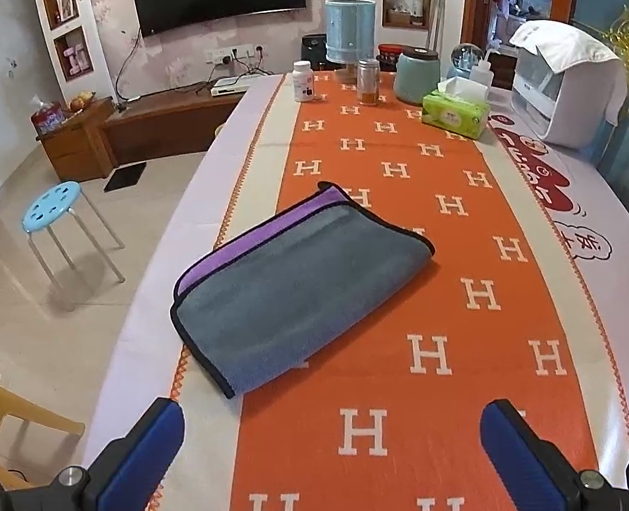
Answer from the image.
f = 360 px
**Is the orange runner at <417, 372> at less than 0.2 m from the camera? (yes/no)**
no

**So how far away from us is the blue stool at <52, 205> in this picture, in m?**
about 1.157 m

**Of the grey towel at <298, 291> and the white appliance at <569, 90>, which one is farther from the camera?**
the white appliance

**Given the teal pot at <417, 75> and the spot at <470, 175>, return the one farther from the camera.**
the teal pot at <417, 75>

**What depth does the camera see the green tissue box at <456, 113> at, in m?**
about 0.661 m

